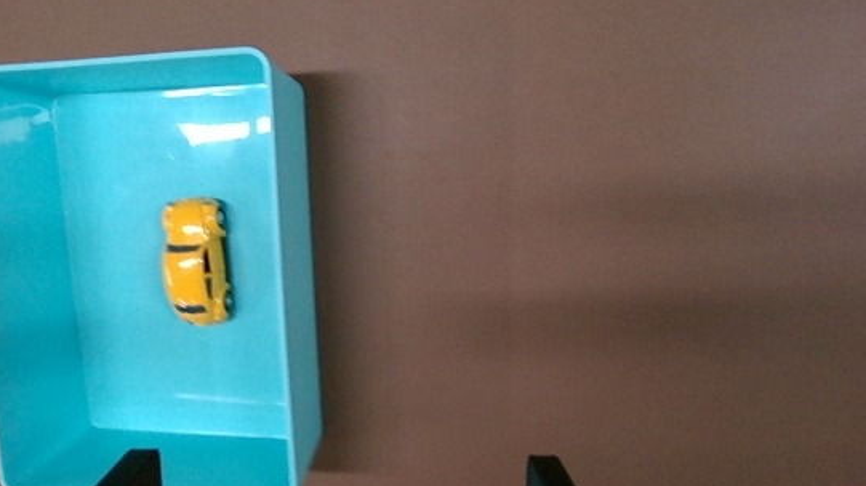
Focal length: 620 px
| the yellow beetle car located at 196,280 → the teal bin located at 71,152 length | 16.3 cm |
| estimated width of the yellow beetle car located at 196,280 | 4.9 cm |
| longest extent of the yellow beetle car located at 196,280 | 10.2 cm |
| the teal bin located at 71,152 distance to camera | 52.7 cm |
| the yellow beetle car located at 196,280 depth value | 49.3 cm |
